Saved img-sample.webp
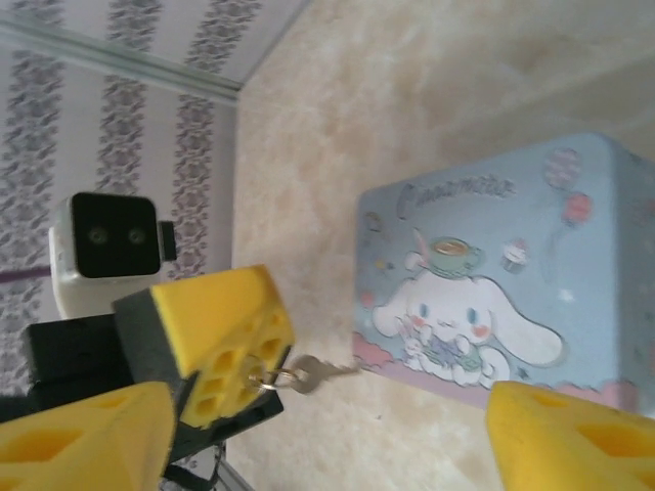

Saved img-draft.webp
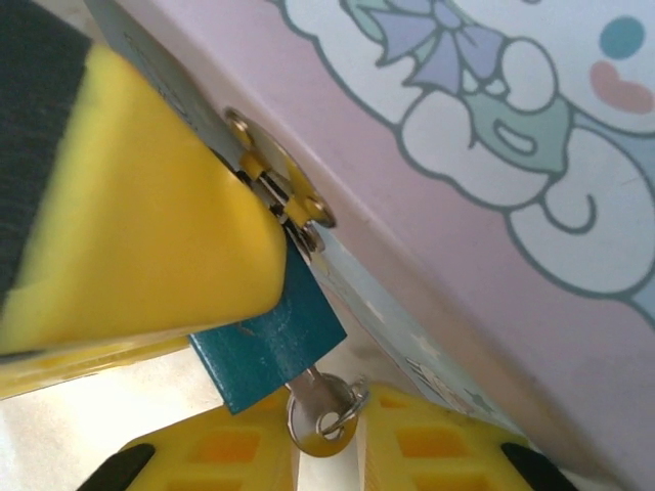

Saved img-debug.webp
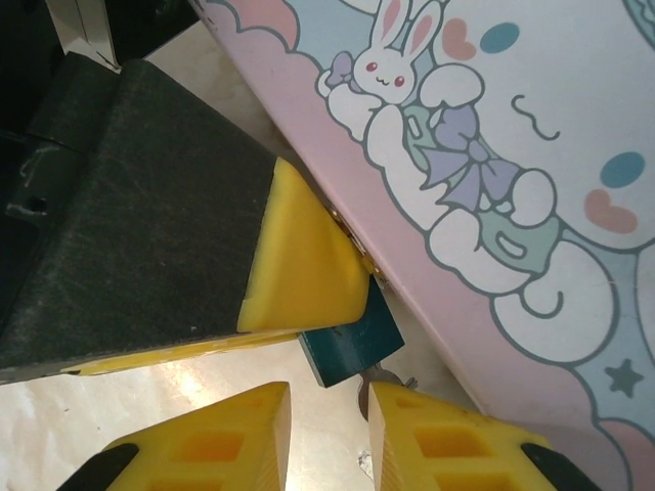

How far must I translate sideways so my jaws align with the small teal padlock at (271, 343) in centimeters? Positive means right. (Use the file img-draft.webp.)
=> -1.0
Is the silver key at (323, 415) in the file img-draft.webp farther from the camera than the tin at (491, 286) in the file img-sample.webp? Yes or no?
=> No.
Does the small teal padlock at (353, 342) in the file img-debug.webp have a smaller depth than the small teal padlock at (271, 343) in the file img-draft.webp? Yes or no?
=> No.
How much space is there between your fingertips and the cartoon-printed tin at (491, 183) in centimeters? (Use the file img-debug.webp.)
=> 5.9
